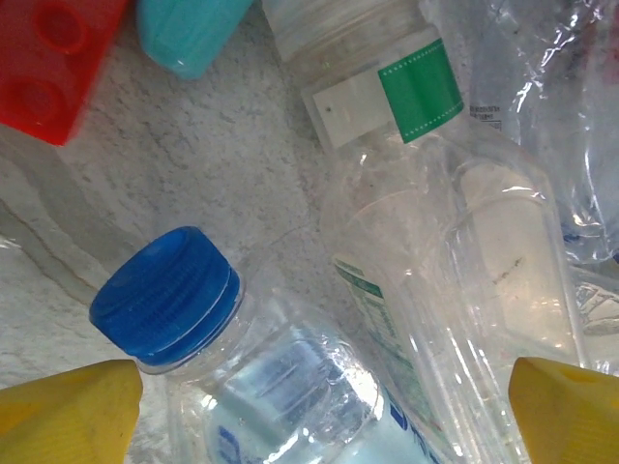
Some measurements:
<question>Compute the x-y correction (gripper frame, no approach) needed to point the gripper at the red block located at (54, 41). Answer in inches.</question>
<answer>To line the gripper up with the red block located at (54, 41) in its own frame, it should move 2.2 inches to the left and 2.9 inches up.</answer>
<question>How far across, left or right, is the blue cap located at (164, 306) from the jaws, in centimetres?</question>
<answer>For the blue cap located at (164, 306): 3.6 centimetres to the left.</answer>
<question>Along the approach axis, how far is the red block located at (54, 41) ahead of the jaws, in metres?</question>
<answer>About 0.019 metres.</answer>
